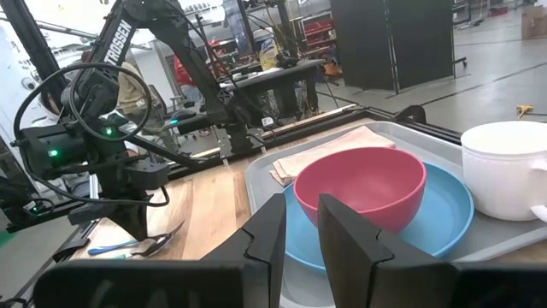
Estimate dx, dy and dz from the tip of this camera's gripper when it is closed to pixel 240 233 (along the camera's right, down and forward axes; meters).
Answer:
(-0.019, 0.002, -0.038)

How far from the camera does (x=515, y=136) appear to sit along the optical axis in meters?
0.294

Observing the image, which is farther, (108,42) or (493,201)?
(108,42)

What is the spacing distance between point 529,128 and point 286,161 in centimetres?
41.7

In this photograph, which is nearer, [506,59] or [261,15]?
[261,15]

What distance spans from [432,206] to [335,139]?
0.337 metres

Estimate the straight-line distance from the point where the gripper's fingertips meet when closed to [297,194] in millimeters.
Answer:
226

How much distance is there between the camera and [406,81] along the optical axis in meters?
3.685

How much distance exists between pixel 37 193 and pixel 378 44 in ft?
12.821

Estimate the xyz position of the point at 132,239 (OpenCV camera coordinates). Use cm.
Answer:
(-26.3, 15.6, 51.4)

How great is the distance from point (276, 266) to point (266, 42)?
1514 millimetres

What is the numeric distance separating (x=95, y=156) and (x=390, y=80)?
3.932m

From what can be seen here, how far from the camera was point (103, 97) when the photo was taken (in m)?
0.421

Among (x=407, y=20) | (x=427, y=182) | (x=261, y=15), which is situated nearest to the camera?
(x=427, y=182)

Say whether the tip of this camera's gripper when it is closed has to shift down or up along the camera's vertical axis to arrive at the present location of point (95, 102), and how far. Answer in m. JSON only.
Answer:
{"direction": "up", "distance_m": 0.098}

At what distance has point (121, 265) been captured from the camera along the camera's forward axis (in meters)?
0.035

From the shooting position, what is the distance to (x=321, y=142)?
0.667 meters

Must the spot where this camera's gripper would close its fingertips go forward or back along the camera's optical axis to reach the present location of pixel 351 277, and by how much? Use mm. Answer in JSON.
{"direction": "back", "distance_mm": 38}

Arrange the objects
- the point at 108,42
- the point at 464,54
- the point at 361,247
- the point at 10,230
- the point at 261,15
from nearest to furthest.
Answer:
the point at 361,247, the point at 108,42, the point at 10,230, the point at 261,15, the point at 464,54

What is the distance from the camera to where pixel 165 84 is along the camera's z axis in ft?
12.832

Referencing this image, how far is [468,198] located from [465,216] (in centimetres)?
2.6

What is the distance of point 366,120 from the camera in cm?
77.9

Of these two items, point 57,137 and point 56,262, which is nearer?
point 57,137

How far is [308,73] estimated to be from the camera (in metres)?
1.272

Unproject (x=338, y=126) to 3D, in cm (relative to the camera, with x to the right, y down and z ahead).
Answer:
(18.6, -8.4, 80.2)

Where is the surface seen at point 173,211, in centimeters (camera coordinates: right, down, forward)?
(-21.0, 11.8, 57.5)

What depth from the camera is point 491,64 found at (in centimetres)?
360.8
